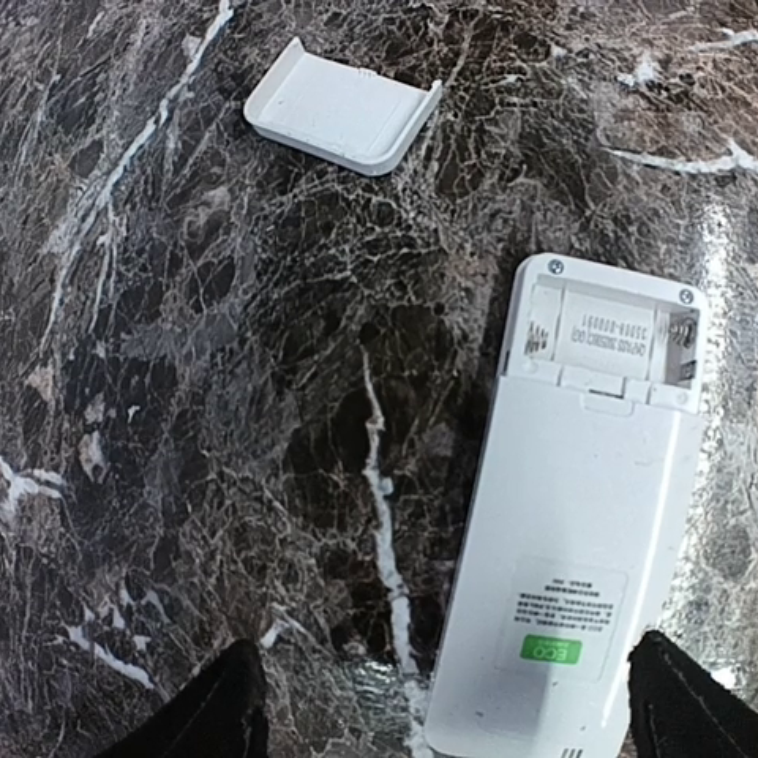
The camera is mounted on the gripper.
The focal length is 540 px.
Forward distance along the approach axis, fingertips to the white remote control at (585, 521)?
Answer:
0.038 metres.
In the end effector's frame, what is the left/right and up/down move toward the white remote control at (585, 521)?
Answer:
0.033 metres right, 0.005 metres up.
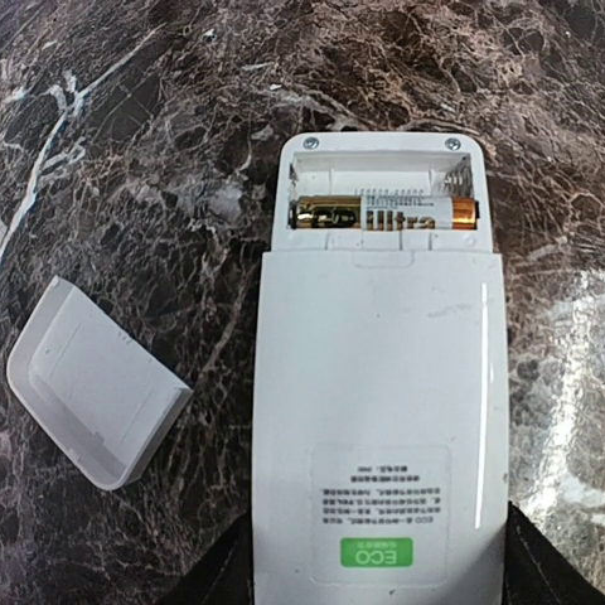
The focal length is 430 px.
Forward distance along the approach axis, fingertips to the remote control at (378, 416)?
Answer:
0.006 metres.
